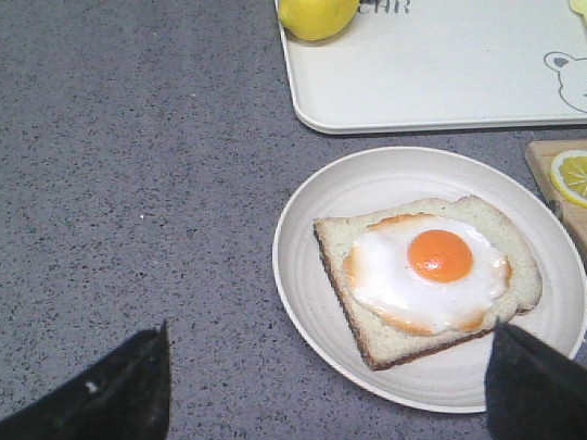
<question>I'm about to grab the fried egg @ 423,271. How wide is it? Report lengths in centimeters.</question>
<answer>Around 8.9 centimeters</answer>
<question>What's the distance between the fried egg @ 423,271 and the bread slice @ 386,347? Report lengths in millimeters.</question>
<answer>Around 55 millimeters</answer>
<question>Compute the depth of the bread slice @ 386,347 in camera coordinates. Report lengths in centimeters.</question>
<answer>Around 30.8 centimeters</answer>
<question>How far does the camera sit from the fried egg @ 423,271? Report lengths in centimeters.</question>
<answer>Around 33.1 centimeters</answer>
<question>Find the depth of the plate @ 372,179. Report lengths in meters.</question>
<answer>Around 0.395 meters</answer>
